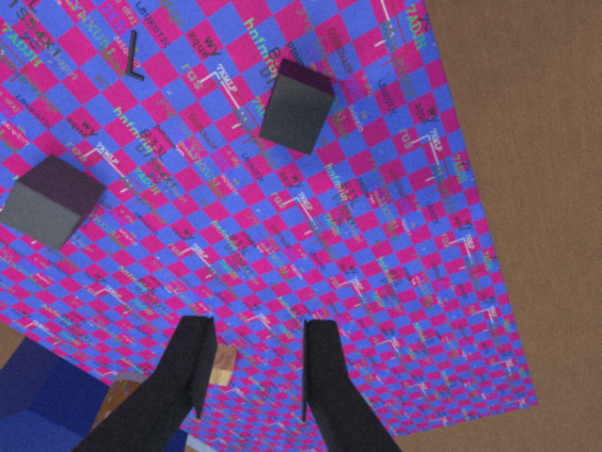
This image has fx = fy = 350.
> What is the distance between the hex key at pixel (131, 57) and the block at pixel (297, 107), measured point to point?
159 mm.
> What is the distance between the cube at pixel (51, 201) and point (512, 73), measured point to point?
1365 mm.
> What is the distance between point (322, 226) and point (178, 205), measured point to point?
170 mm.
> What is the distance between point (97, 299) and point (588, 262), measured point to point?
2073 mm.
